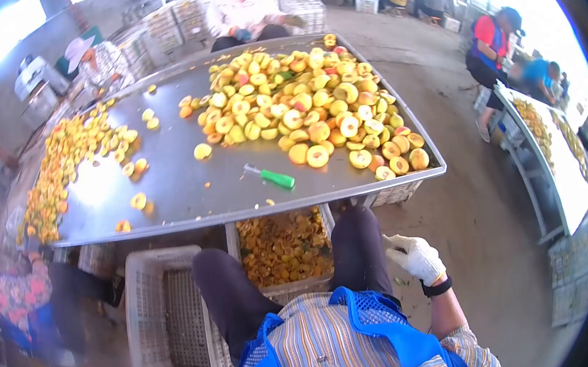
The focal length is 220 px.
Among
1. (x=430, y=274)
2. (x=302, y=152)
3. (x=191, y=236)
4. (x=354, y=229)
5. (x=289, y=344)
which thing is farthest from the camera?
(x=191, y=236)

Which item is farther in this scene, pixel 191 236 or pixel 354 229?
pixel 191 236

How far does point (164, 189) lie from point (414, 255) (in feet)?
2.493

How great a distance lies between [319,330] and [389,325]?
109 millimetres

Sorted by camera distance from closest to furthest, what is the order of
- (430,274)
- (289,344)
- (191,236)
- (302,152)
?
1. (289,344)
2. (430,274)
3. (302,152)
4. (191,236)

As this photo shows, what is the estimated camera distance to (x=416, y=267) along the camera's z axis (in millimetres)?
372

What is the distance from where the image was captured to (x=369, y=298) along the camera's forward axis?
0.321 metres

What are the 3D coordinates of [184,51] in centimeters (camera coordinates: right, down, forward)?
(-122.6, -155.2, 199.5)

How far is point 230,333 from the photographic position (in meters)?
0.403

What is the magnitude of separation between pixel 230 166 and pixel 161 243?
65.3cm

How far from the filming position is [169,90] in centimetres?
103.1

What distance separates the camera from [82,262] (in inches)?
25.27

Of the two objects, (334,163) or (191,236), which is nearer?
(334,163)

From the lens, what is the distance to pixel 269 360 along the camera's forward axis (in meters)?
0.239

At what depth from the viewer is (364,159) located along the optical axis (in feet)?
2.132

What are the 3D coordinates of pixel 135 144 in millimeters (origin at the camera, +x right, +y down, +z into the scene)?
(-738, -190, 831)

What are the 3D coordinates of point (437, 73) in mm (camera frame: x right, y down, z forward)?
(1402, -1046, 1581)

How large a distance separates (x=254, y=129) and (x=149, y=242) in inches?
32.44

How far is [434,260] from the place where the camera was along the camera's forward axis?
0.360 m

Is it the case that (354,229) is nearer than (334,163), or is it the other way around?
(354,229)

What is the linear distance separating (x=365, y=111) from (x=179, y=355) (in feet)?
4.128

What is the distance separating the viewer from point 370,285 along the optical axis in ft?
1.595

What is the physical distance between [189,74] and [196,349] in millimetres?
1455
